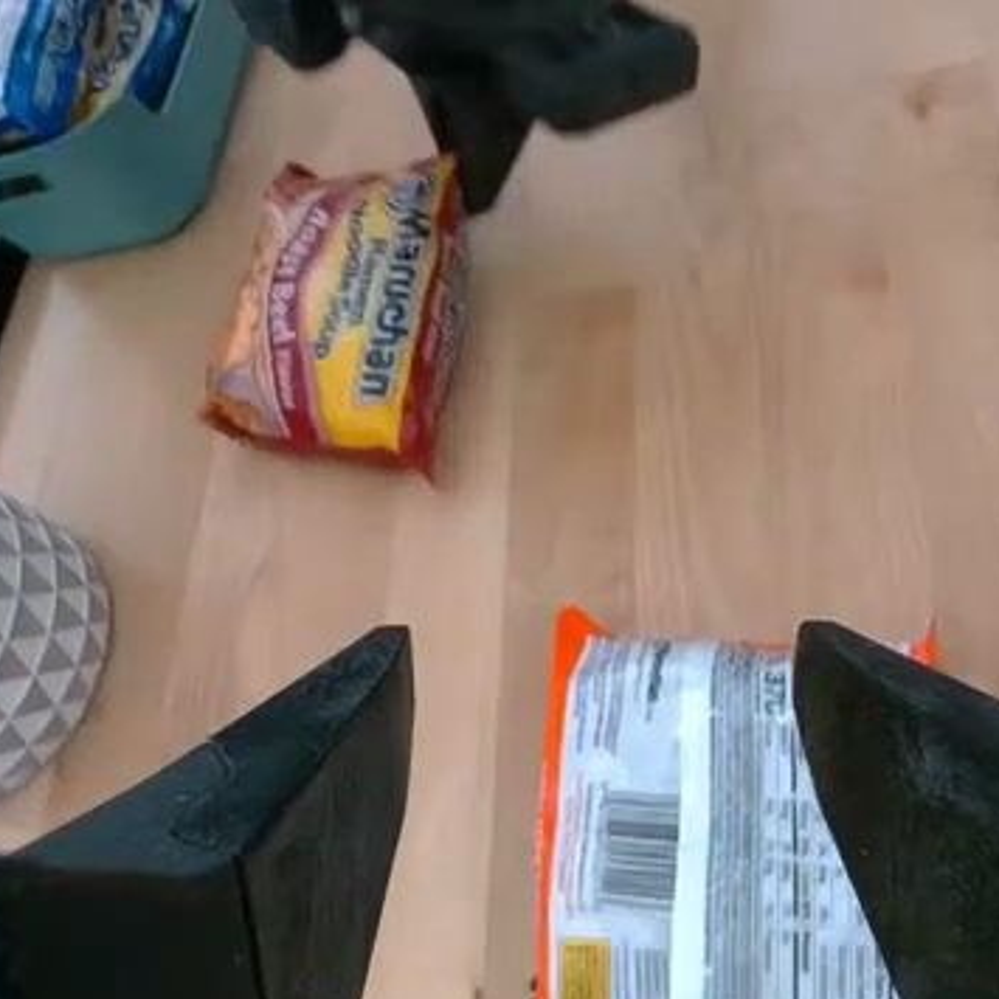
1. Is the red-and-yellow Maruchan packet seen at (330,370) wider than what fits between fingers that open to 40 mm?
yes
2. quick one: does the orange-white packet seen at (662,702) move right or left to get to the red-and-yellow Maruchan packet seen at (330,370)?
left
3. Vertical direction only, in the image: which way is the orange-white packet seen at (662,702) from the red-and-yellow Maruchan packet seen at (330,370), up or down?
down
